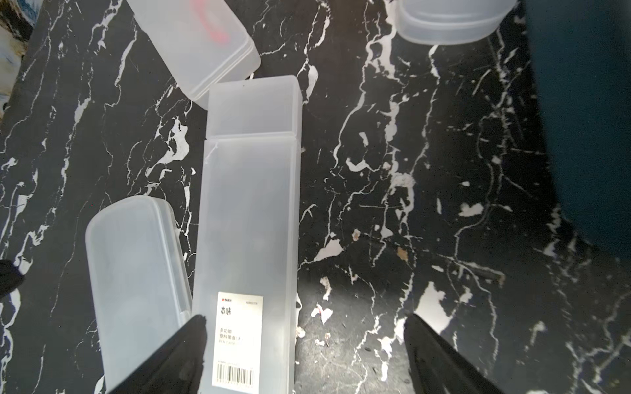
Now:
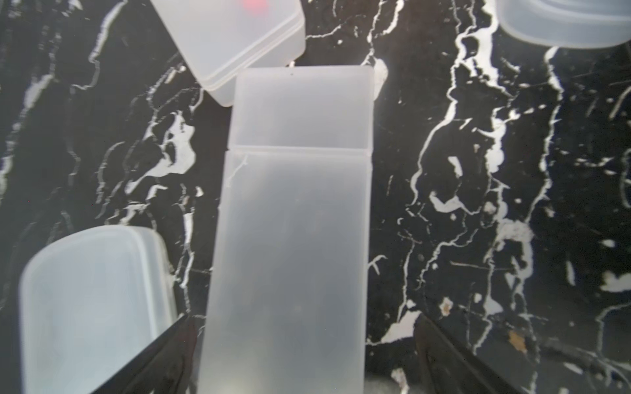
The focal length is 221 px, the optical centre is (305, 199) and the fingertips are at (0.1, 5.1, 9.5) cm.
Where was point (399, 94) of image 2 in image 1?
[325, 90]
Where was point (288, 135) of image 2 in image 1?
[243, 126]
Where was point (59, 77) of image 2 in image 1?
[95, 99]
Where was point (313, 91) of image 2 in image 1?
[258, 95]
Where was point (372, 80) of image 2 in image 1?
[298, 84]
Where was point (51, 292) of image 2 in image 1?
[103, 241]
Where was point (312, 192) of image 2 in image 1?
[259, 163]
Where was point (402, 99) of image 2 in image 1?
[328, 94]
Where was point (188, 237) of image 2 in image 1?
[187, 202]
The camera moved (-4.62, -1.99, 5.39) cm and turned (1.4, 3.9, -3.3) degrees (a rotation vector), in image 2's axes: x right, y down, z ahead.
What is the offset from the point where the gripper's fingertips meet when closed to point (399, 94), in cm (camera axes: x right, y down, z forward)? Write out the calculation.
In image 1: (325, 90)
Lens distortion: small
With the camera's turn undone = (325, 90) rotated by (-1.4, -3.9, 3.3) degrees = (316, 98)
Parallax in x = 316 - 399 = -83 px
Pixels from centre = 316 - 305 = 11 px
Depth = (focal length * move right - pixels from centre * move ahead) / parallax = (221 * (-4.62) - 11 * 5.39) / (-83) = (-1021.02 - 59.29) / (-83) = -1080.31 / (-83) = 13.0 cm
Right of the camera ≈ 5.5 cm
Down from the camera ≈ -5.7 cm
Offset = (right, down, depth) - fingertips = (5.5, -5.7, 13.0) - (0.1, 5.1, 9.5) = (5.4, -10.8, 3.5) cm
Between the fingers? no
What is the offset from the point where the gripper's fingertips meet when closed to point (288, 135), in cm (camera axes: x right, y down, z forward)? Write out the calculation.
In image 1: (243, 126)
Lens distortion: small
With the camera's turn undone = (243, 126) rotated by (-1.4, -3.9, 3.3) degrees = (231, 127)
Parallax in x = 231 - 288 = -57 px
Pixels from centre = 231 - 305 = -74 px
Depth = (focal length * move right - pixels from centre * move ahead) / parallax = (221 * (-4.62) - (-74) * 5.39) / (-57) = (-1021.02 - (-398.86)) / (-57) = -622.16 / (-57) = 10.9 cm
Right of the camera ≈ -0.8 cm
Down from the camera ≈ -2.9 cm
Offset = (right, down, depth) - fingertips = (-0.8, -2.9, 10.9) - (0.1, 5.1, 9.5) = (-0.9, -8.0, 1.4) cm
Between the fingers? no
